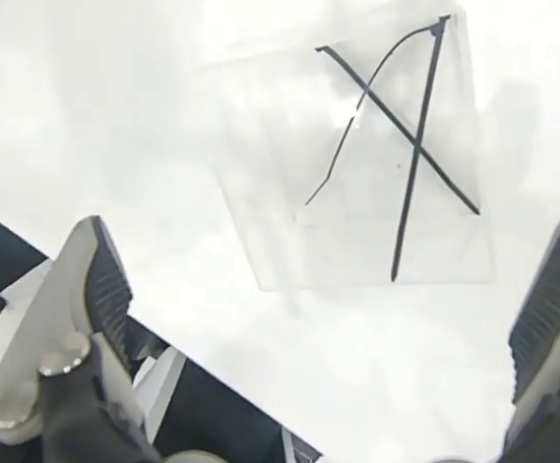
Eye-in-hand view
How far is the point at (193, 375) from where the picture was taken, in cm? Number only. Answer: 66.5
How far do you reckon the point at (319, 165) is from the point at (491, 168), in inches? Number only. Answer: 2.8
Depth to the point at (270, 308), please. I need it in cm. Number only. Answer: 25.4
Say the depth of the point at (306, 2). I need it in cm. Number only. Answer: 16.2
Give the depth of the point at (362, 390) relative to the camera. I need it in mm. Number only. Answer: 267
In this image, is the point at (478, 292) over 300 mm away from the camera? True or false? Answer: false
